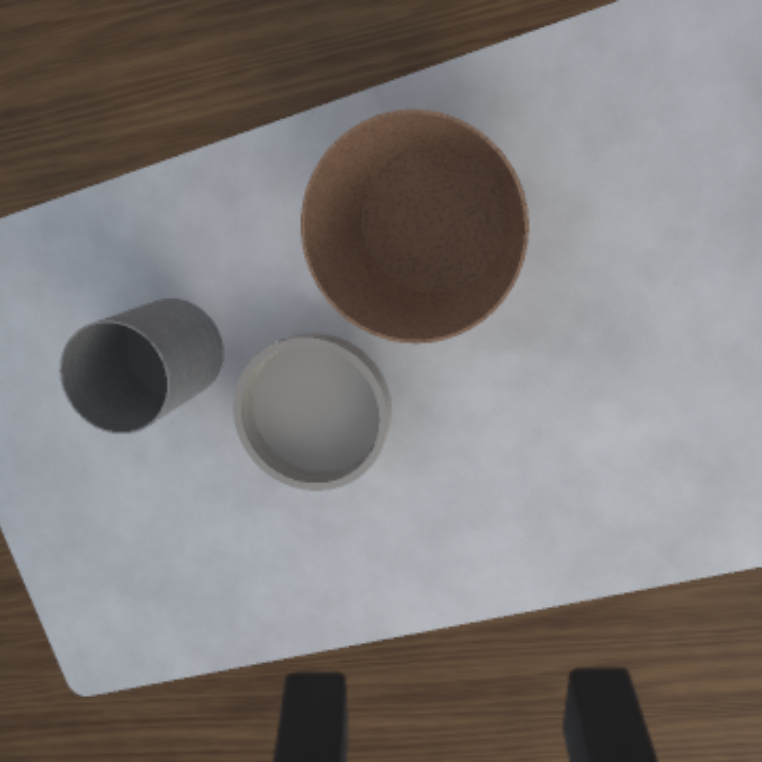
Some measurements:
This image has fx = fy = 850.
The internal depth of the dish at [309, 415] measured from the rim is 0.02 m.
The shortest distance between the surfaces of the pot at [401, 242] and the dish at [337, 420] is 0.04 m.
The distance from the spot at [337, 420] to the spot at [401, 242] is 0.12 m.
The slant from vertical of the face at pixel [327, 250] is 8 degrees.
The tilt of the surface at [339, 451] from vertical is 90 degrees.
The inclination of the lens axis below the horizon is 71 degrees.
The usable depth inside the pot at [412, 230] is 0.07 m.
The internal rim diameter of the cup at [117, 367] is 0.06 m.
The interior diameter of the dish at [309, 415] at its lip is 0.09 m.
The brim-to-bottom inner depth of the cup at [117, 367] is 0.07 m.
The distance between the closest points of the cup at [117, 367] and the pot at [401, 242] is 0.09 m.
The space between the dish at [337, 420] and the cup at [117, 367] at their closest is 0.02 m.
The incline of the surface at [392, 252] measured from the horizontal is 0 degrees.
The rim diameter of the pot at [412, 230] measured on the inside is 0.11 m.
